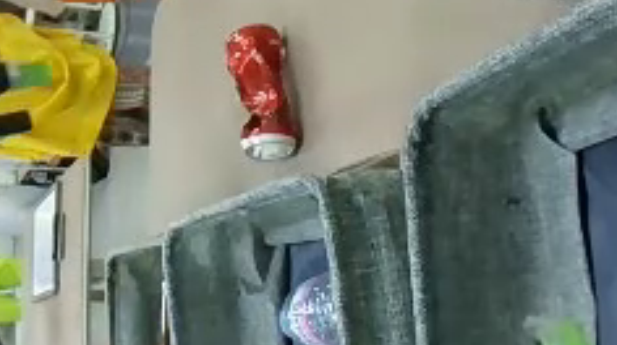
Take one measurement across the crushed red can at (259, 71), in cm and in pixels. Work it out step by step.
Physical span ≈ 12.6 cm
Endpoints: (251, 24), (274, 158)
Apparent span = sqrt((274 - 251)^2 + (158 - 24)^2) = 136 px
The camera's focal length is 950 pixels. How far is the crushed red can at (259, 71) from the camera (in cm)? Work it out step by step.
Distance from the camera = focal length * physical span / apparent span = 950 * 12.6 / 136 = 88.0 cm
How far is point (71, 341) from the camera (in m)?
2.436
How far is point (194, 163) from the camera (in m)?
1.111
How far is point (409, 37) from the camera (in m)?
0.662
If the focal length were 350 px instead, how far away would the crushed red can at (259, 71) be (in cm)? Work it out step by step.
Distance from the camera = focal length * physical span / apparent span = 350 * 12.6 / 136 = 32.4 cm
